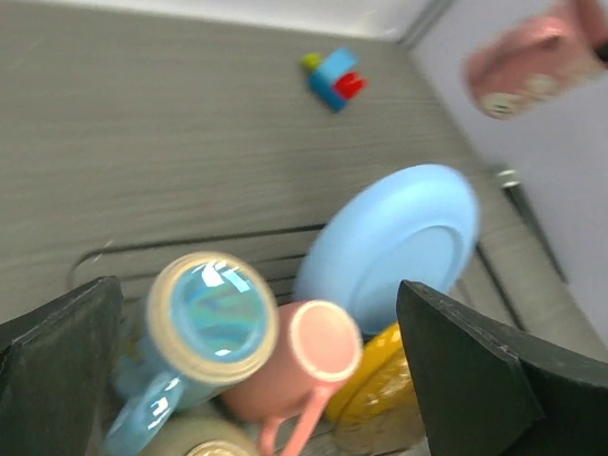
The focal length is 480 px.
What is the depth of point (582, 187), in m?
0.748
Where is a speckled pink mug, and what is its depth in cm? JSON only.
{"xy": [540, 59], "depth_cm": 45.5}
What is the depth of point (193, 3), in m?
0.659
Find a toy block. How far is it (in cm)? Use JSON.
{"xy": [322, 88], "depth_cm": 68.4}
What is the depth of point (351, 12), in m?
0.821
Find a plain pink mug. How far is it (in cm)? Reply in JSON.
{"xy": [312, 362], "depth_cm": 31.4}
